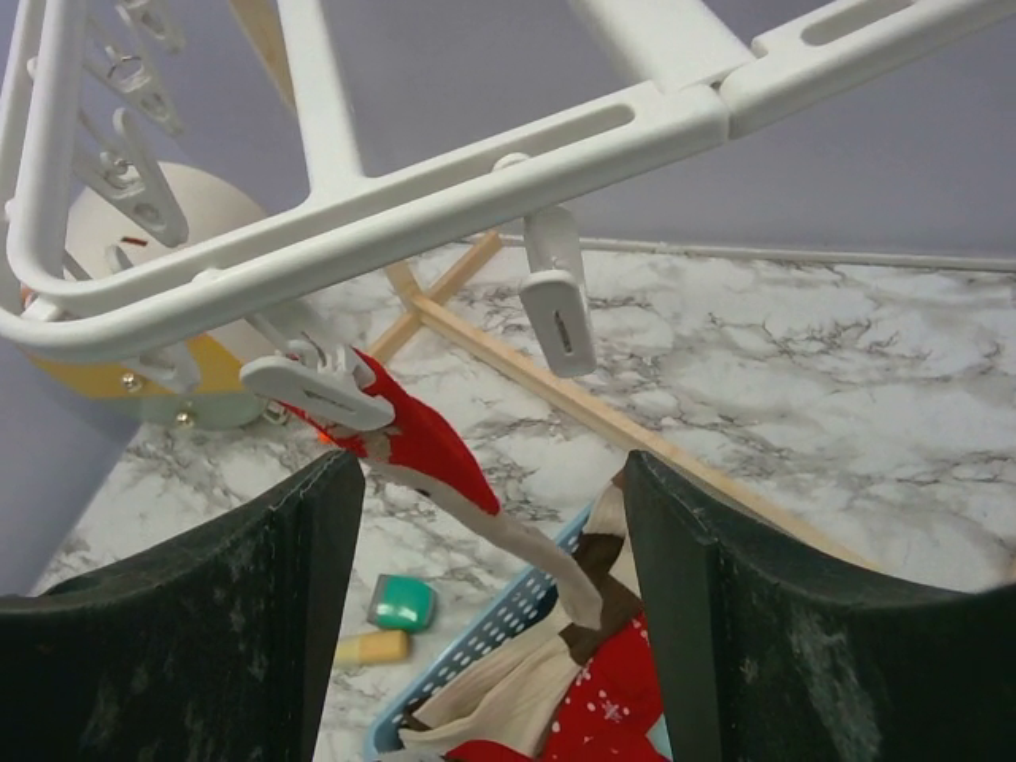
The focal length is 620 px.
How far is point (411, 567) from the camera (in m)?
0.573
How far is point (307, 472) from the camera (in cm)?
12.7
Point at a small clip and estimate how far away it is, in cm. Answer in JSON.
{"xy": [129, 181], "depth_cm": 23.0}
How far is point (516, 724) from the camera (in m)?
0.436
